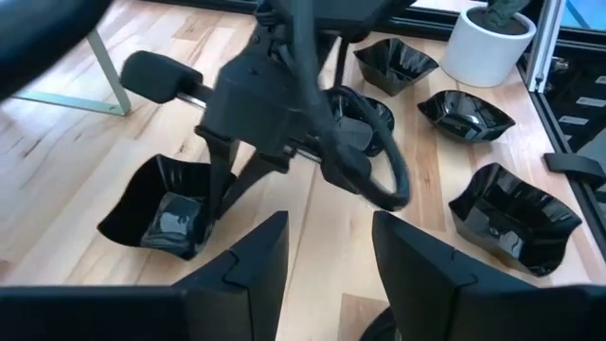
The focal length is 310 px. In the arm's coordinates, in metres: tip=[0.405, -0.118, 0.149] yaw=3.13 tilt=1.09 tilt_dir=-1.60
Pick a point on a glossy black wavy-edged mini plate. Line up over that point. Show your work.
Glossy black wavy-edged mini plate: at (514, 221)
Going straight down, the gripper lands: below the picture
Gap right in the picture: about 0.198 m
Gap up in the picture: about 0.106 m
Picture right, in the arm's axes = (cos(yaw), sin(yaw)) = (cos(3.13), sin(3.13)) = (-1.000, 0.012)
Picture up, in the arm's axes = (-sin(yaw), cos(yaw)) = (-0.012, -1.000)
Move = gap right * picture right + gap up * picture up = 0.198 * (-1.000, 0.012) + 0.106 * (-0.012, -1.000) = (-0.199, -0.104) m
New position = tip + move = (0.405, -0.118) + (-0.199, -0.104) = (0.206, -0.222) m
Length of the move = sqrt((-0.199)^2 + (-0.104)^2) = 0.225 m
Already lined up (within 0.02 m)? 0.225 >= 0.02, so no
